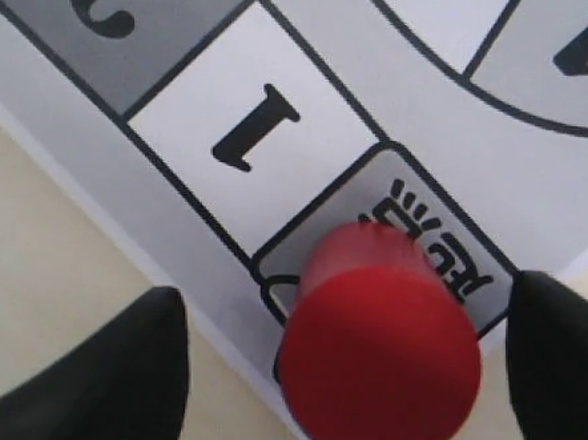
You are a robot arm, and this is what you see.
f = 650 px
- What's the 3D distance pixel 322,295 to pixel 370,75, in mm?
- 69 millimeters
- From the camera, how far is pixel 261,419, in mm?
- 170 millimeters
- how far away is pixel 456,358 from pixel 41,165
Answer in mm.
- 111 millimeters
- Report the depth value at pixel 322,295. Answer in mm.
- 111 millimeters
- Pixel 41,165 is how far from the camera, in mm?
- 165 millimeters
